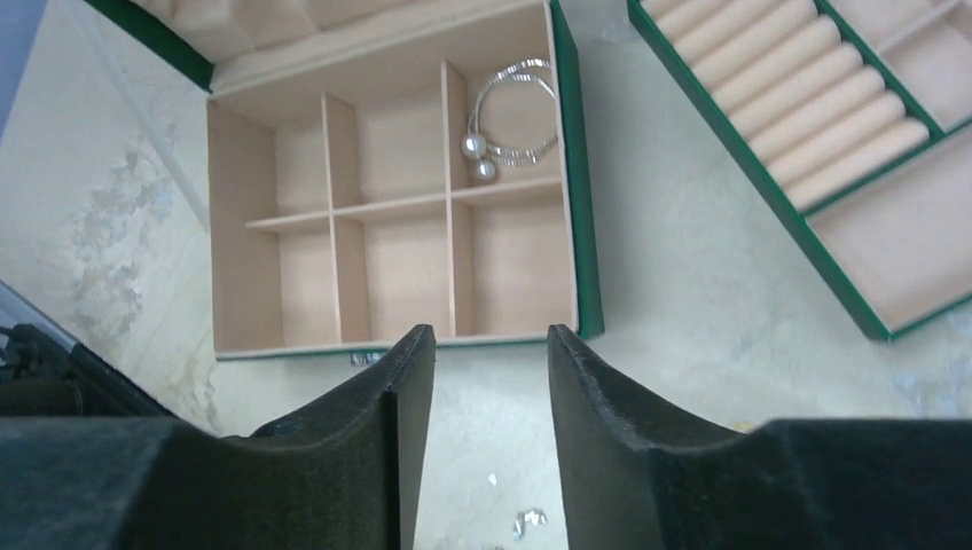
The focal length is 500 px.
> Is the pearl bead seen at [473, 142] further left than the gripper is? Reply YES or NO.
YES
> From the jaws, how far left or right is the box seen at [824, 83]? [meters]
0.159 to the right
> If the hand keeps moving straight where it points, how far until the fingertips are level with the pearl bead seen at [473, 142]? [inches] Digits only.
6.5
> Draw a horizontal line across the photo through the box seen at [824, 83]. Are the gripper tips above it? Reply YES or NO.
NO
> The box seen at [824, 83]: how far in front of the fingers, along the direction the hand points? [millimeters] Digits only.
140
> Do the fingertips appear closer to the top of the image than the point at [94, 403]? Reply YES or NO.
YES
